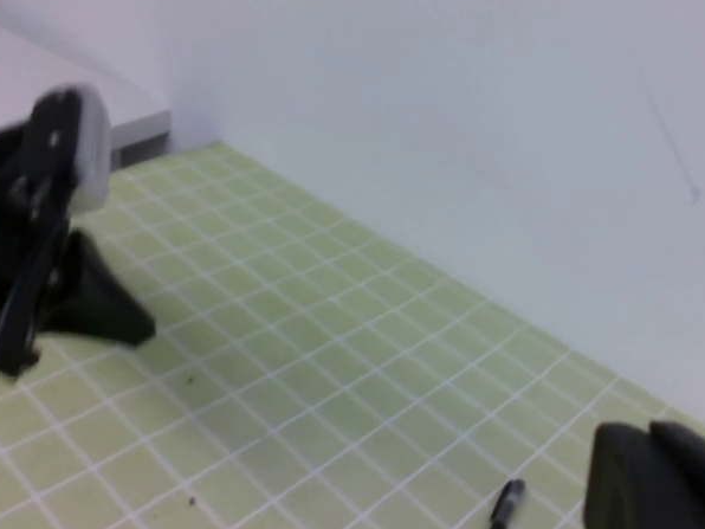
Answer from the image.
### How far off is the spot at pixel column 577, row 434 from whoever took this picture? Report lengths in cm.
57

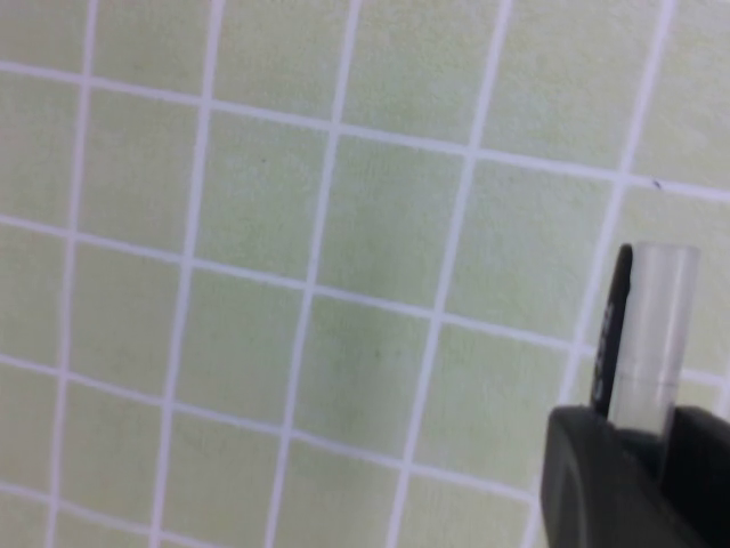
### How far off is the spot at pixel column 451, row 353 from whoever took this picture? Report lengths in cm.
28

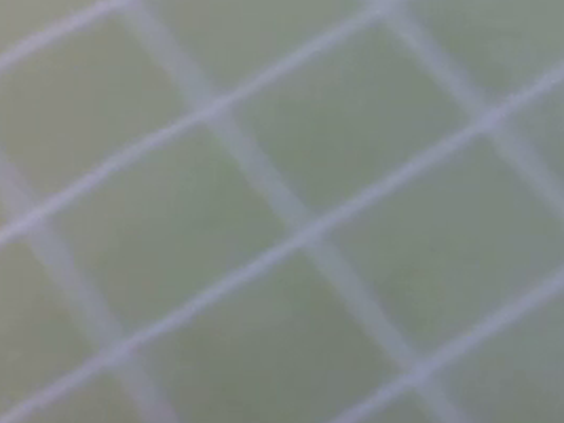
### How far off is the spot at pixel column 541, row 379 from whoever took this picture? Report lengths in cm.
24

